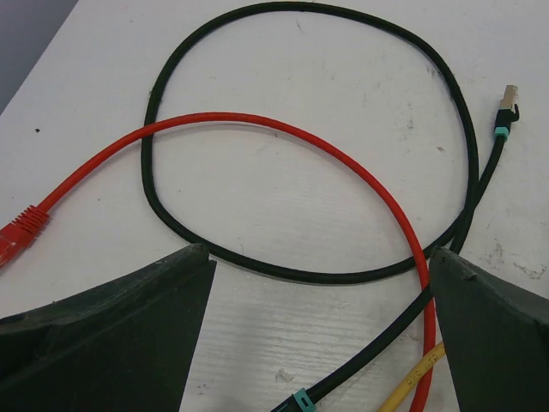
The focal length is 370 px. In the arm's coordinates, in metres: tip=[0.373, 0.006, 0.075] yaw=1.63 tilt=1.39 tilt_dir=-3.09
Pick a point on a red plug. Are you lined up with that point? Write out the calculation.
Red plug: pixel (18, 233)
Going straight down, the gripper lands at: (317, 299)
Gap right in the picture ≈ -0.171 m
Gap up in the picture ≈ 0.030 m
Picture right, in the arm's axes = (cos(yaw), sin(yaw)) = (cos(1.63), sin(1.63)) = (-0.059, 0.998)
Picture up, in the arm's axes = (-sin(yaw), cos(yaw)) = (-0.998, -0.059)
Move = gap right × picture right + gap up × picture up = -0.171 × (-0.059, 0.998) + 0.030 × (-0.998, -0.059) = (-0.020, -0.172) m
New position = tip + move = (0.373, 0.006) + (-0.020, -0.172) = (0.353, -0.166) m
Length of the move = √((-0.020)² + (-0.172)²) = 0.173 m
Lined up (within 0.02 m)? 0.173 ≥ 0.02, so no
